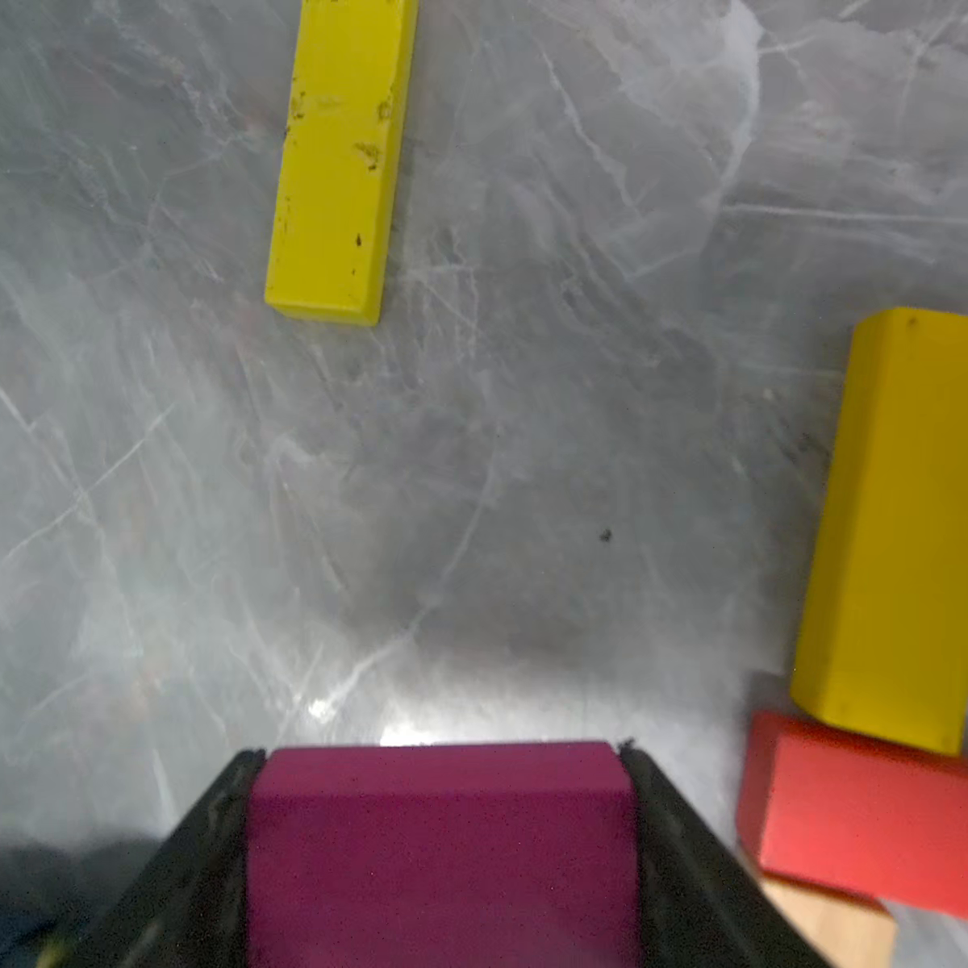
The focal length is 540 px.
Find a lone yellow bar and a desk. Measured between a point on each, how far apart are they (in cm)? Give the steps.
Lone yellow bar: at (340, 159), depth ≈ 14.3 cm
Desk: at (5, 437), depth ≈ 17.0 cm
Gap across the image ≈ 12.8 cm
Depth gap = 17.0 - 14.3 = 2.7 cm
Distance = √(gap across the image² + depth gap²) = √(12.8² + 2.7²) = 13.1 cm
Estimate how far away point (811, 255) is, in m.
0.139
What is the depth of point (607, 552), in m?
0.144
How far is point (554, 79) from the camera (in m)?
0.150
